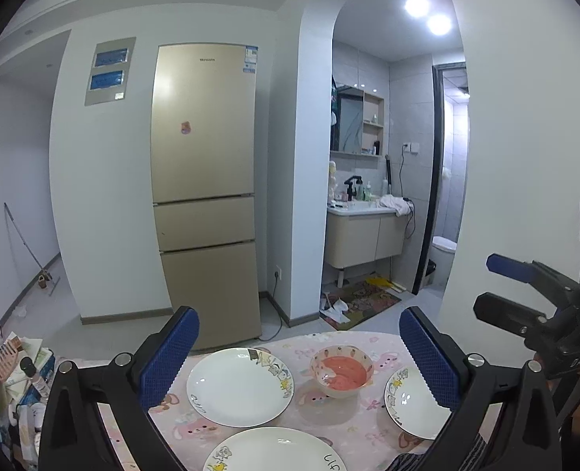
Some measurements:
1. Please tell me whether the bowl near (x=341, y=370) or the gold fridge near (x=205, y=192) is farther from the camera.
gold fridge
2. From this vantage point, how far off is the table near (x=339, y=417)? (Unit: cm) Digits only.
33.9
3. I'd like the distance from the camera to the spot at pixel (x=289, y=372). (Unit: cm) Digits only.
41.9
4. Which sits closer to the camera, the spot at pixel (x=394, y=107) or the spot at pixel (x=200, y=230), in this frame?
spot at pixel (x=200, y=230)
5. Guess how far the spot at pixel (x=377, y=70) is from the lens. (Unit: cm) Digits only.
187.2
